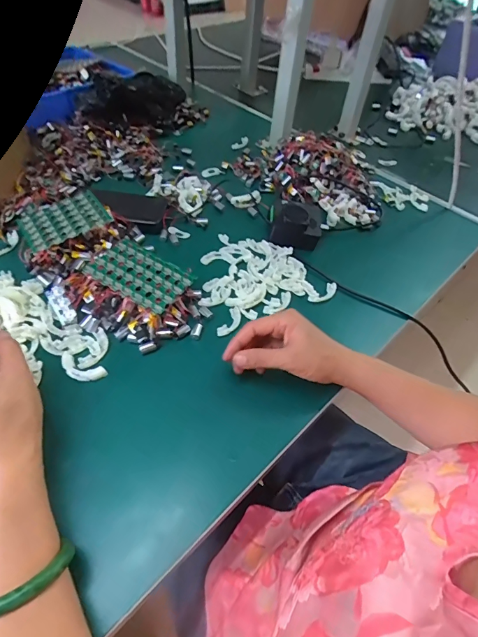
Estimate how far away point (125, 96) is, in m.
0.79
